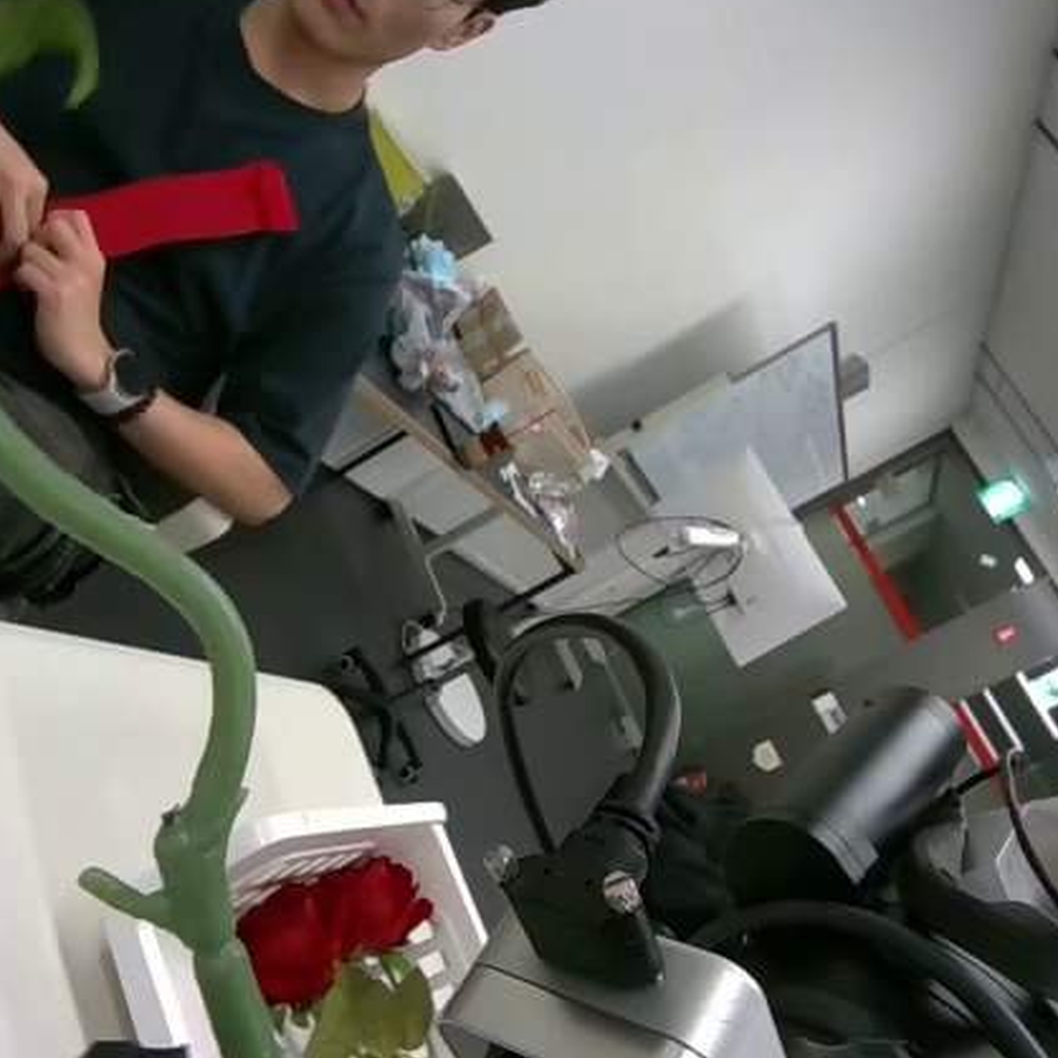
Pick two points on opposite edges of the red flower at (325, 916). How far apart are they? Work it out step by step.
Real size ≈ 5.9 cm
Edge pixels: (303, 881), (352, 958)
Apparent size = √((352 - 303)² + (958 - 881)²) = 91 px
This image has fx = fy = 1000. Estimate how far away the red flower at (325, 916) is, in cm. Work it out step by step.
Distance from the camera = focal length · real size / apparent size = 1000 · 5.9 / 91 = 64.8 cm
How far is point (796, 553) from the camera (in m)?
3.47
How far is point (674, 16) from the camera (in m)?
2.50
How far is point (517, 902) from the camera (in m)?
0.13
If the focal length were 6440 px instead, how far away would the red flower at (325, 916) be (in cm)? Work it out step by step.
Distance from the camera = focal length · real size / apparent size = 6440 · 5.9 / 91 = 417.5 cm
